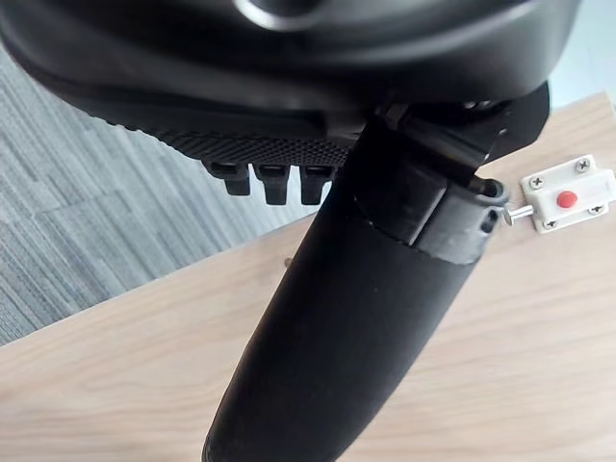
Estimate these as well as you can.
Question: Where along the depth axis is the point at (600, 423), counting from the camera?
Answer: ~18.1 cm

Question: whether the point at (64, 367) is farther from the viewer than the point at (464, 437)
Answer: Yes

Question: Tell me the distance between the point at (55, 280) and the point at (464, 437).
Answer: ~85.1 cm

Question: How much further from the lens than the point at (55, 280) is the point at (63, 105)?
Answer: ~15.4 cm

